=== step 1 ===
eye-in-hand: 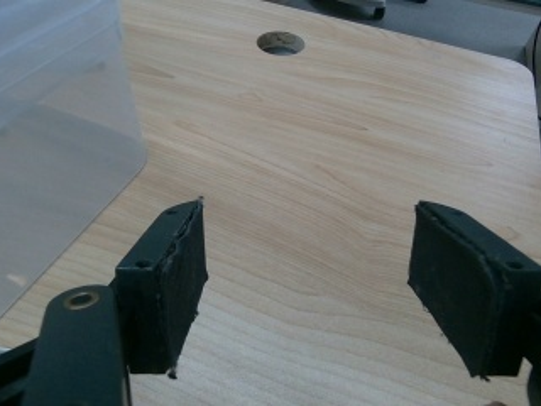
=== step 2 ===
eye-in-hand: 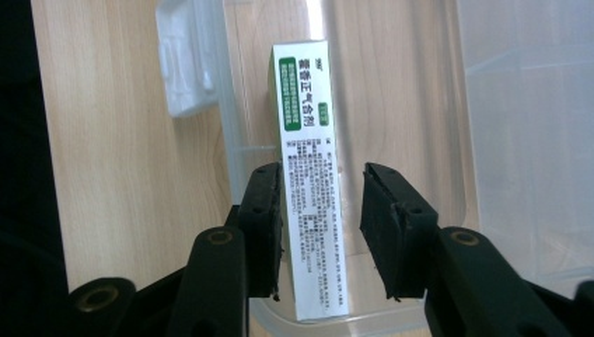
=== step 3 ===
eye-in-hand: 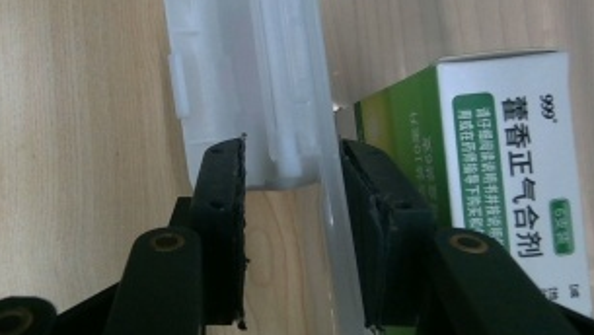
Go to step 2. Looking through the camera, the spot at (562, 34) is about 10.5 inches away.
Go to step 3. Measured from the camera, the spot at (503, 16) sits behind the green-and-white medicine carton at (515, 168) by 3.9 inches.
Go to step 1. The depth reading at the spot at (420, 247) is 3.8 inches.
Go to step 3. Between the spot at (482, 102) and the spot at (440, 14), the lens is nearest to the spot at (482, 102).
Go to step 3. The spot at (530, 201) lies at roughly 3.7 inches from the camera.
